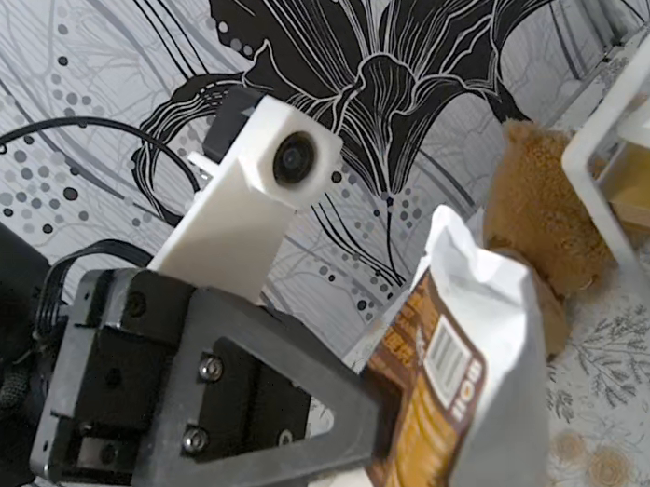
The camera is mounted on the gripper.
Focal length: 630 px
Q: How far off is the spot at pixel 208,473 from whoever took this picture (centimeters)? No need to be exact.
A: 19 centimetres
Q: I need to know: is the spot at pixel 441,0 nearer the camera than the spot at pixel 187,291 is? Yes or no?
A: No
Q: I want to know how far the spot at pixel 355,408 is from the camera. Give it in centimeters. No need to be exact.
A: 17 centimetres
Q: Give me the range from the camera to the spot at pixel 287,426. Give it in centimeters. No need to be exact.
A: 22 centimetres
